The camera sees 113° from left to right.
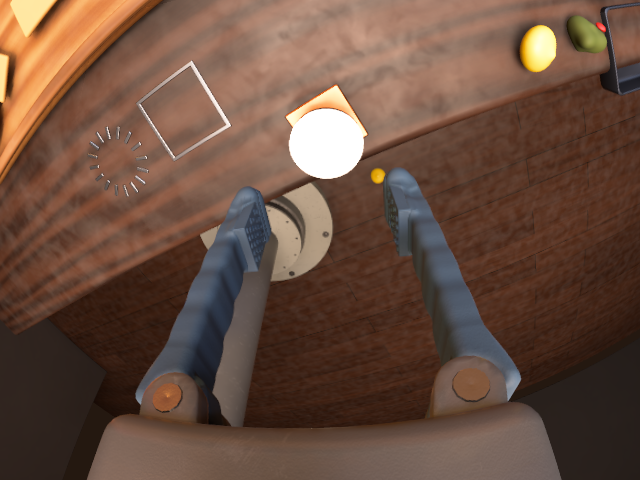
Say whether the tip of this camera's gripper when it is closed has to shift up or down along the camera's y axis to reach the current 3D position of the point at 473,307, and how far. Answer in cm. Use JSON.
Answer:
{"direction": "down", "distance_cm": 3.9}

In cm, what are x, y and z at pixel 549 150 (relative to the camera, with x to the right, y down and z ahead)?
(92.1, -35.9, 104.0)

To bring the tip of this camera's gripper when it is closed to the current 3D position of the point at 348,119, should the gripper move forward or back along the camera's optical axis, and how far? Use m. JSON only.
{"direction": "forward", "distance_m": 0.090}

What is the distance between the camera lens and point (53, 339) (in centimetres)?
175.4

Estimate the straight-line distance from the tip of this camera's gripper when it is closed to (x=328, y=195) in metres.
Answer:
1.034

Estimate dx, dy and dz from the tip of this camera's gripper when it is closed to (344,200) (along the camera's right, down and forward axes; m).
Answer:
(0.089, -0.129, 1.034)

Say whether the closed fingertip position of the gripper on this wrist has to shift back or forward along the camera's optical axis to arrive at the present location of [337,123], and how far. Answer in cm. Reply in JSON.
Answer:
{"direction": "forward", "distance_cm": 9.3}

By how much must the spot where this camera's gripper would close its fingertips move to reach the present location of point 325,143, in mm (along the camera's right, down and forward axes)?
(2, -67, 104)

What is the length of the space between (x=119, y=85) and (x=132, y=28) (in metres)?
0.070

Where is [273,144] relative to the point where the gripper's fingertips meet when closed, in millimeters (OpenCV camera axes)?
(-54, -86, 169)

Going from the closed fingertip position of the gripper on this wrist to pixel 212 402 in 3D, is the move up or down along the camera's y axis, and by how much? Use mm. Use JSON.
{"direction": "down", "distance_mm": 67}

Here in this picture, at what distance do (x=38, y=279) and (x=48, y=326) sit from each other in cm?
199.1

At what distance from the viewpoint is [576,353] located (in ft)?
6.105

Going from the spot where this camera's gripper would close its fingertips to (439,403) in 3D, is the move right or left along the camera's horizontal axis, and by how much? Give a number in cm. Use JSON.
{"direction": "right", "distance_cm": 2.4}

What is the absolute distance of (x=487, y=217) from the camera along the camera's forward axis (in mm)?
1228

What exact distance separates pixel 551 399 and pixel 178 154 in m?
3.064

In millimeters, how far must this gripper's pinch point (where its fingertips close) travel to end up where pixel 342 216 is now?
1079

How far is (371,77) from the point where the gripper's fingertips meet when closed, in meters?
0.199

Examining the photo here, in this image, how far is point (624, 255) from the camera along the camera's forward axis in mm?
1322

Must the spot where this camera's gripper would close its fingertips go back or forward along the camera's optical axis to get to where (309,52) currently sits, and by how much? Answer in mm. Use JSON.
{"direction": "forward", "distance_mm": 112}
